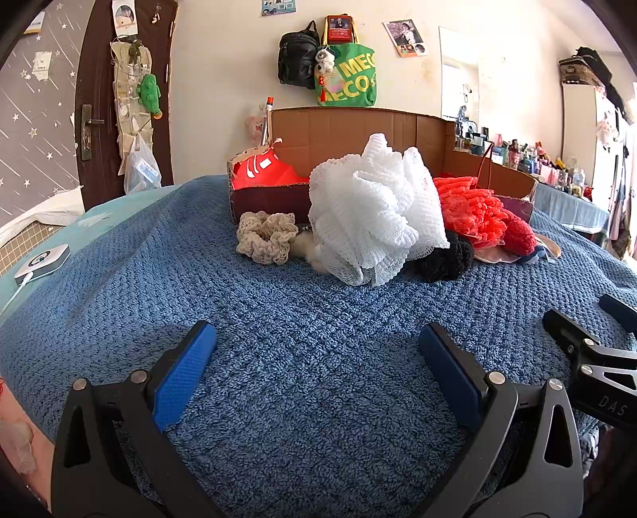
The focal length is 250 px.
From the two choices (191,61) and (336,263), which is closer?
(336,263)

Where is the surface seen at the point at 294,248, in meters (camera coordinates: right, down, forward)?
(-0.015, -0.004, 0.177)

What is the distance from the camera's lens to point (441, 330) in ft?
0.295

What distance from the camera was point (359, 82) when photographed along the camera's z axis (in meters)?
1.027

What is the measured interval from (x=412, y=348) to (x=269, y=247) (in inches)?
4.39

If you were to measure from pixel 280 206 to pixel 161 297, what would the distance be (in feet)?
0.439

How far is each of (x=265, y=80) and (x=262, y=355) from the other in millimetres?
1511

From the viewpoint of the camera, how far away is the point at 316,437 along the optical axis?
6.5 centimetres

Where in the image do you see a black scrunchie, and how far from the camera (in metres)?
(450, 255), 0.142 metres

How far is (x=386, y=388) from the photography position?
0.082 meters

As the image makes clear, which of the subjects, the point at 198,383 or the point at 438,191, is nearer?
the point at 198,383

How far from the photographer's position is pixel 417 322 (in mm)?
115

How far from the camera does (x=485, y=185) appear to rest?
1.029 feet

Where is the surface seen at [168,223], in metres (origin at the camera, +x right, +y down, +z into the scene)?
(-0.152, -0.032, 0.220)

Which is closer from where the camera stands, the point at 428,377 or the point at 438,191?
the point at 428,377

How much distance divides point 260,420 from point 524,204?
32.4 centimetres

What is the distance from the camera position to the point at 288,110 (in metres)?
0.402

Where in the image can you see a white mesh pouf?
(374, 207)

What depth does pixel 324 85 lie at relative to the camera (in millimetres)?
1045
